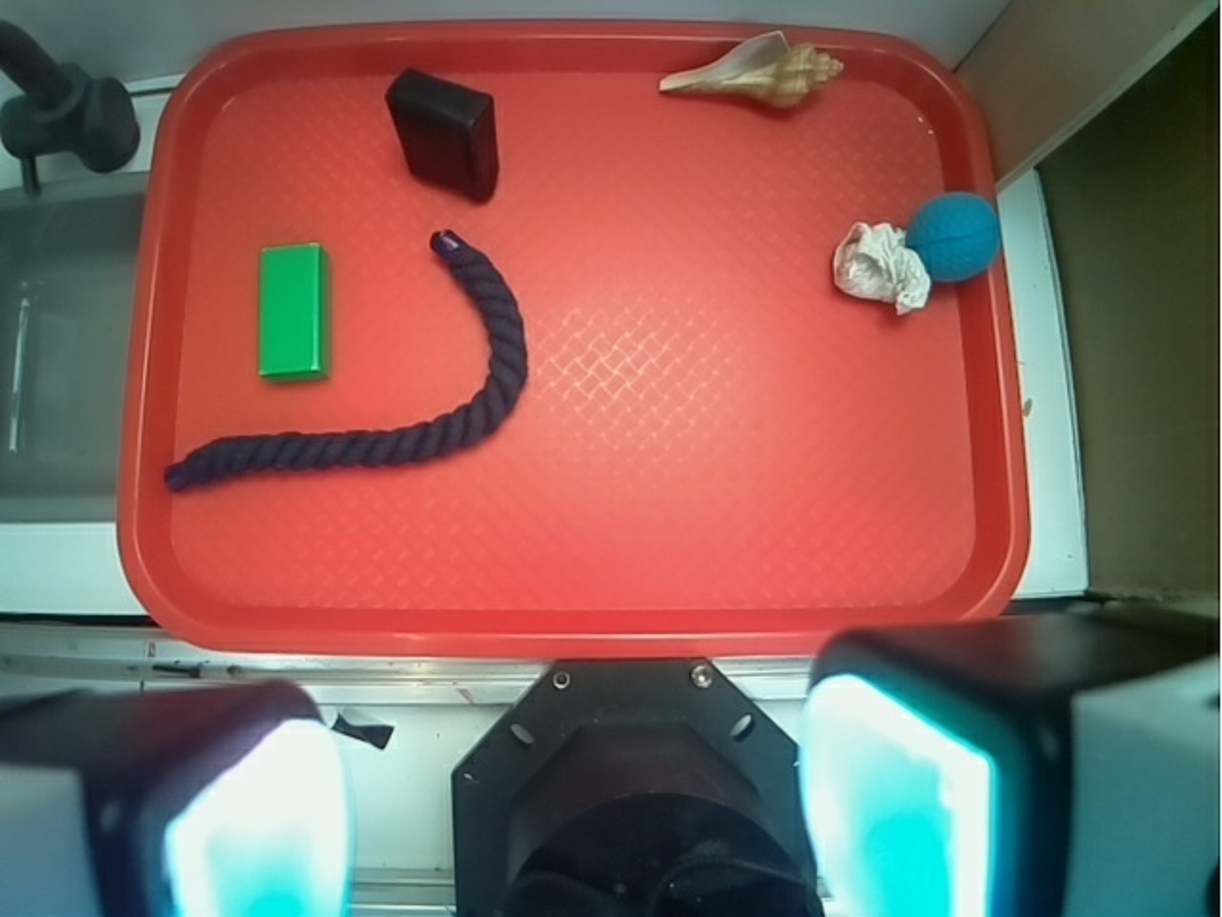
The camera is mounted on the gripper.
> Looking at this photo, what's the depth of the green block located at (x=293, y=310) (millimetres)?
I'd estimate 282mm.
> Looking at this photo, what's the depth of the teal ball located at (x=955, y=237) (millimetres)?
I'd estimate 273mm.
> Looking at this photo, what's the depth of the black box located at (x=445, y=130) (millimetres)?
I'd estimate 264mm.
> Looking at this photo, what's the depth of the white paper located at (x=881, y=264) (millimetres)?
I'd estimate 282mm.
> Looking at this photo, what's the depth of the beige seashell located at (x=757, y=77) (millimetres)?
I'd estimate 300mm.
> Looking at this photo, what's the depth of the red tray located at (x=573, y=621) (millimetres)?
I'd estimate 274mm.
